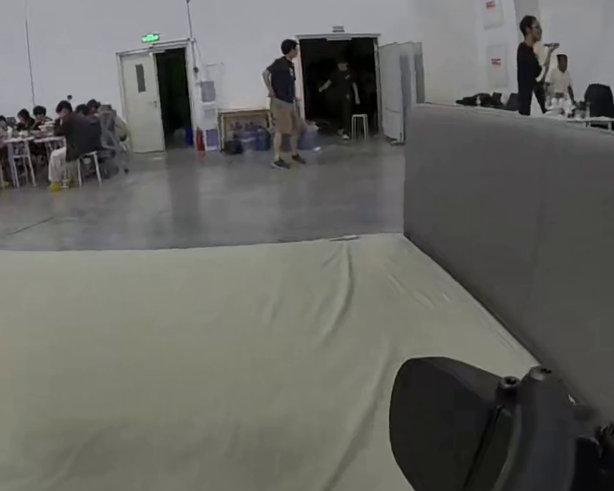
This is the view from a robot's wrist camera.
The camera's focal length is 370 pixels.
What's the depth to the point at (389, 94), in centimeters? 659.9 centimeters
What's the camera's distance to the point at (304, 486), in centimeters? 55.0 centimeters
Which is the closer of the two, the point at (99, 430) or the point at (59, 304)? the point at (99, 430)
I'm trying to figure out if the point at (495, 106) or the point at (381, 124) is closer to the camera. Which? the point at (495, 106)
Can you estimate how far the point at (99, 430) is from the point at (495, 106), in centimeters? 585.5 centimeters
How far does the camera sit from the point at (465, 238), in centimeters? 109.3 centimeters
